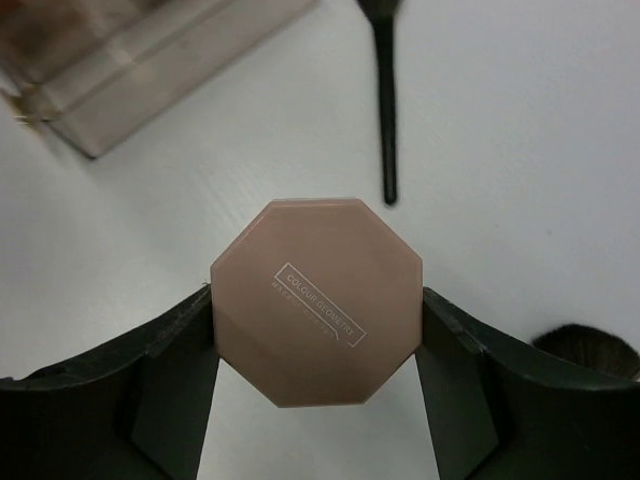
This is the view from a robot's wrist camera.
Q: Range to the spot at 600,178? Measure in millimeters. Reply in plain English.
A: The distance between the lens and the spot at 600,178 is 329 mm.
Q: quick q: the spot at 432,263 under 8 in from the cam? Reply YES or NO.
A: NO.
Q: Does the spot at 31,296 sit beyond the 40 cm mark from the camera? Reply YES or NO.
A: NO.
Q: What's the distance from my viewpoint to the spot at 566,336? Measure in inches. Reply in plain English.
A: From where the picture was taken, the spot at 566,336 is about 11.5 in away.
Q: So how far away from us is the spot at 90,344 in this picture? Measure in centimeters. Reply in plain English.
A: The spot at 90,344 appears at a camera distance of 28.6 cm.
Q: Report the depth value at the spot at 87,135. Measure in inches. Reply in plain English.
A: The spot at 87,135 has a depth from the camera of 12.6 in.
